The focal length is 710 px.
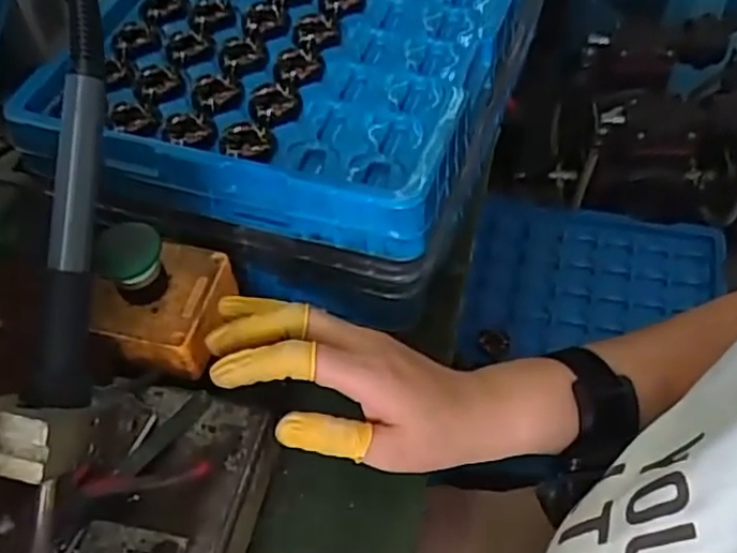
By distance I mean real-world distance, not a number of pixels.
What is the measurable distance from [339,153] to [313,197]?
0.158 ft

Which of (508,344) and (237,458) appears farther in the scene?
(508,344)

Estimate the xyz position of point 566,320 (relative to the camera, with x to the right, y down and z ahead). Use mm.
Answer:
(206, 50, 756)

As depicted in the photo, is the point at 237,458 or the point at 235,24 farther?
the point at 235,24

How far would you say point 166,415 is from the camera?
1.192ft

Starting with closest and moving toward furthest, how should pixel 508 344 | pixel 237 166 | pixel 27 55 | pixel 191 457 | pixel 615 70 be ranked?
pixel 191 457, pixel 237 166, pixel 27 55, pixel 508 344, pixel 615 70

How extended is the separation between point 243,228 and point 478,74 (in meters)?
0.177

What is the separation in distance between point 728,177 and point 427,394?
828 mm

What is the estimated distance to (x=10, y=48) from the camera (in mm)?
561

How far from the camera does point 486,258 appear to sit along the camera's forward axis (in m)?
0.808

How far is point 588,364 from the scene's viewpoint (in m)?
0.406

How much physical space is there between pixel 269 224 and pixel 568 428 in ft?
0.670

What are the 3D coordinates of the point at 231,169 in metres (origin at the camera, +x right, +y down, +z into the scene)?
(-0.076, -0.057, 0.398)

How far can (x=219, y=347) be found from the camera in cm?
36.8

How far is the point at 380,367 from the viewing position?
356mm

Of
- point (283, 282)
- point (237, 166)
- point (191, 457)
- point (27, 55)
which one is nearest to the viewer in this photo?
point (191, 457)

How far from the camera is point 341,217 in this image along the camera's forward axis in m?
0.390

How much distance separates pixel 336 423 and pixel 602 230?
22.22 inches

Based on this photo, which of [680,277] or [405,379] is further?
[680,277]

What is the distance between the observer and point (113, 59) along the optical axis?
0.483m

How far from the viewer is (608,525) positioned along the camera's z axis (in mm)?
287

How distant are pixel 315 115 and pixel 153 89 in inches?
4.23

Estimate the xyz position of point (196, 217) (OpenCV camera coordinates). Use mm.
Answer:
(-105, -34, 431)
